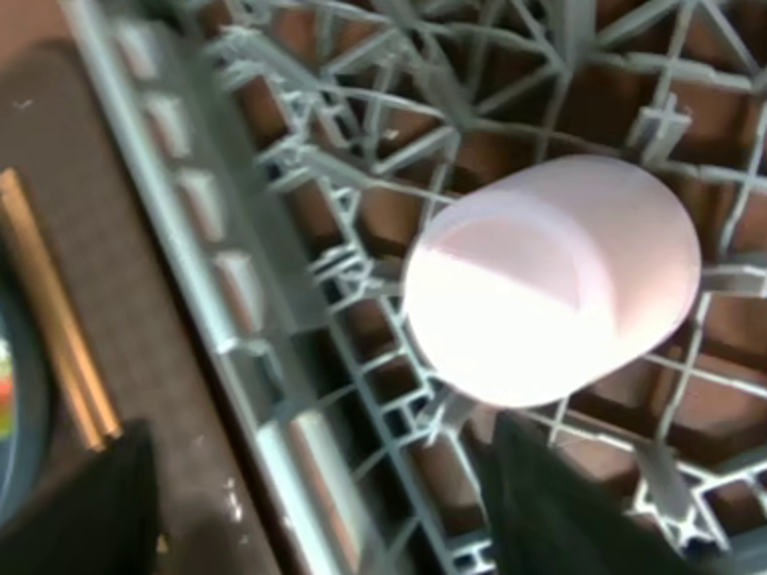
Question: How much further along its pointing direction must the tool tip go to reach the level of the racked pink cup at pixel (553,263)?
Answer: The racked pink cup at pixel (553,263) is 0.068 meters ahead.

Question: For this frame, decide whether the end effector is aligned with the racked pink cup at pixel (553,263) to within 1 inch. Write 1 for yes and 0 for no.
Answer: 0

